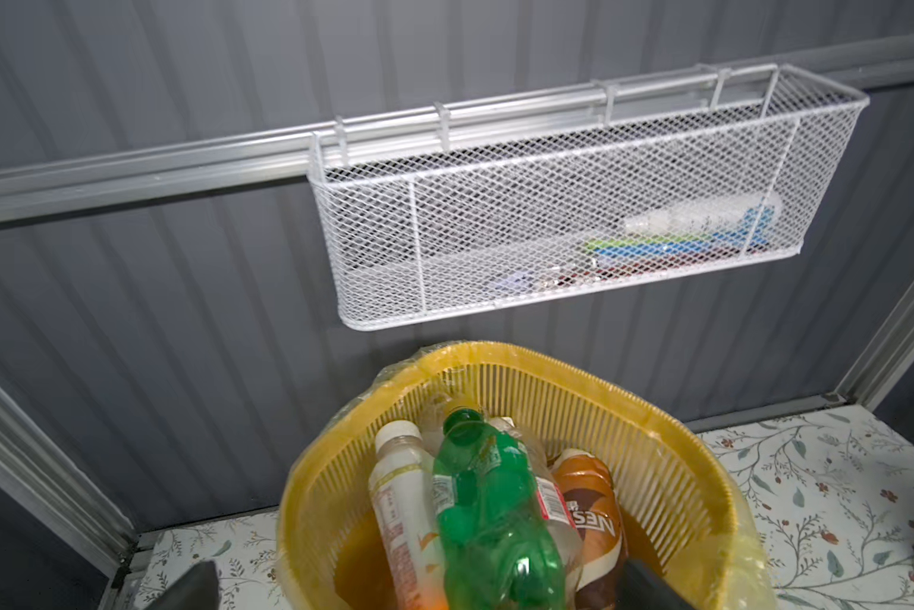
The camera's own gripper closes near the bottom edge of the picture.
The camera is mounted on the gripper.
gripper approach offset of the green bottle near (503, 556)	0.08m
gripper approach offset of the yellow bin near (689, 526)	0.13m
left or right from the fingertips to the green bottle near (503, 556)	Right
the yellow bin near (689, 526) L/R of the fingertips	Right
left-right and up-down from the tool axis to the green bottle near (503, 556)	Right: 0.05m; down: 0.09m
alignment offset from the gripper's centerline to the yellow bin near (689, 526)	Right: 0.19m; down: 0.13m
